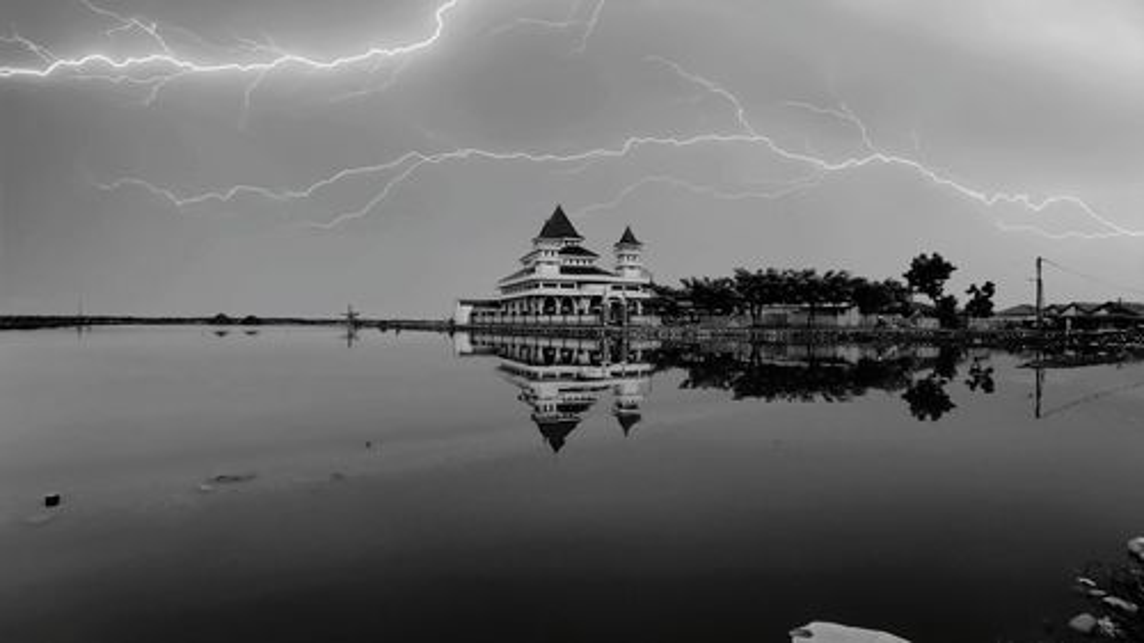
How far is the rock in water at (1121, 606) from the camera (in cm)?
696.1
